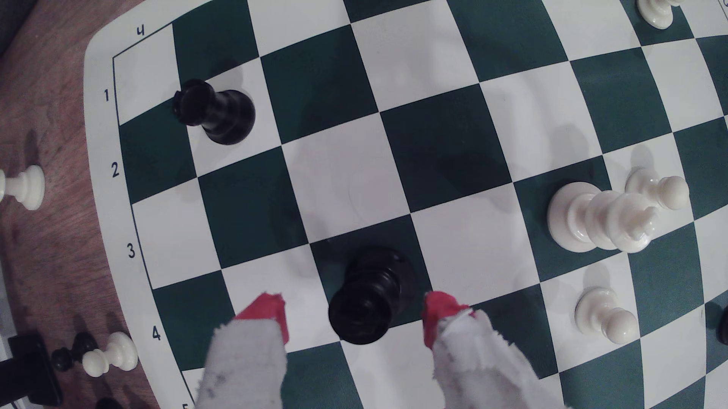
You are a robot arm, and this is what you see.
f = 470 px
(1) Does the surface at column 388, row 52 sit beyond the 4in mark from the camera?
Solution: yes
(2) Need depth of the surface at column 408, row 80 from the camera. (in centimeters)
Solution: 16.1cm
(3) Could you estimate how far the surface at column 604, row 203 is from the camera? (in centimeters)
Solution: 11.4cm
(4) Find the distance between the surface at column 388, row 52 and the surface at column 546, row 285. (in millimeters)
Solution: 101mm
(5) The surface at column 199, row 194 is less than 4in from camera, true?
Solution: no
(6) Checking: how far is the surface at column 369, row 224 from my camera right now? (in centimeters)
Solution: 16.3cm
